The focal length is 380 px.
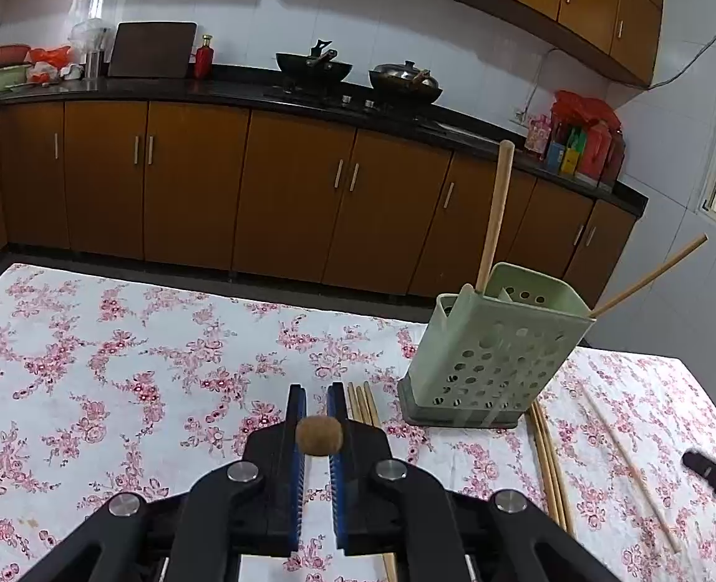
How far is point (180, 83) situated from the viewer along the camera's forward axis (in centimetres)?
130.8

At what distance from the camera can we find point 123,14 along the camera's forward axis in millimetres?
1261

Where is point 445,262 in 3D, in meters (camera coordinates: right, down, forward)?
(0.377, -0.123, 1.623)

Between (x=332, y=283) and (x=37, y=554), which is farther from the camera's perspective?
(x=332, y=283)

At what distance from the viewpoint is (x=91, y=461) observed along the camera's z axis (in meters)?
0.20

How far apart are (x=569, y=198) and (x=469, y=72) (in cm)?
81.1

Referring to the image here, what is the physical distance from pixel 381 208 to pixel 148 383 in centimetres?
126.3

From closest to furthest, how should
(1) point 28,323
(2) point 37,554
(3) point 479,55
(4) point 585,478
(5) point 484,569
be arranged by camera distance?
1. (5) point 484,569
2. (2) point 37,554
3. (1) point 28,323
4. (4) point 585,478
5. (3) point 479,55

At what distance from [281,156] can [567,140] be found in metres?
1.60

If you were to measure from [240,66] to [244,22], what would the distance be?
228mm

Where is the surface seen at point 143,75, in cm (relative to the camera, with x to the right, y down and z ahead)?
(-97.7, -103.3, 140.0)

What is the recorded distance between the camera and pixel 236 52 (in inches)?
59.09

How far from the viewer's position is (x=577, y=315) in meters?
0.28

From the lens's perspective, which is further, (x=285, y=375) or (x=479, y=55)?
(x=479, y=55)

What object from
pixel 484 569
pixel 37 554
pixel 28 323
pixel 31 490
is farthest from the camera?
pixel 28 323

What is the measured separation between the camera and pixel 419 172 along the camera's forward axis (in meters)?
1.40

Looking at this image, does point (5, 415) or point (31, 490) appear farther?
point (5, 415)

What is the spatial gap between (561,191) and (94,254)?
2084 mm

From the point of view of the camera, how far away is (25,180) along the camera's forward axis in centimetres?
110.2

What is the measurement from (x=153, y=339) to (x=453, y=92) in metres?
1.92

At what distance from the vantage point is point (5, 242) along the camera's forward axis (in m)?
1.19

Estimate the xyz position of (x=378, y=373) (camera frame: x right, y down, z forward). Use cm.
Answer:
(2.1, 8.1, 37.4)

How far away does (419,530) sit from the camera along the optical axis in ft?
0.20
